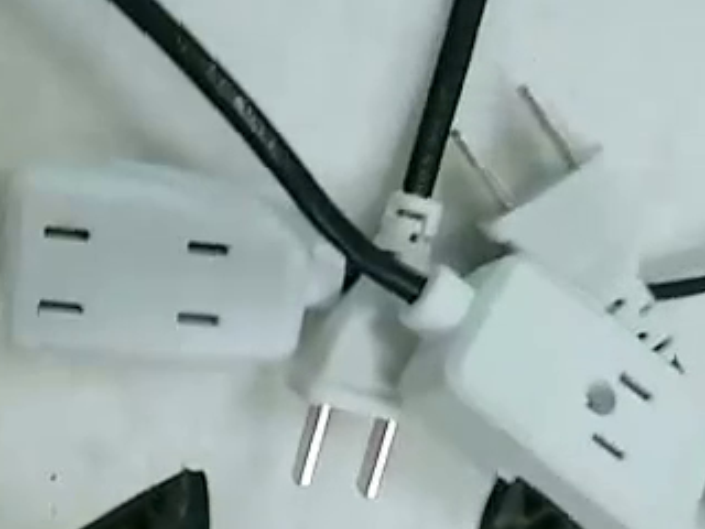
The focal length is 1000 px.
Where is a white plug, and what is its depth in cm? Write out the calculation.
Pixel: (155, 263)
Endpoints: (7, 256), (342, 268)
Apparent size = √((342 − 7)² + (268 − 256)²) = 335 px
Real size ≈ 5.6 cm
Distance from the camera = focal length × real size ÷ apparent size = 1000 × 5.6 ÷ 335 = 16.7 cm
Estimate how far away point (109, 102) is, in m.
0.168
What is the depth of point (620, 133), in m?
0.169
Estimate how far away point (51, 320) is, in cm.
16.6
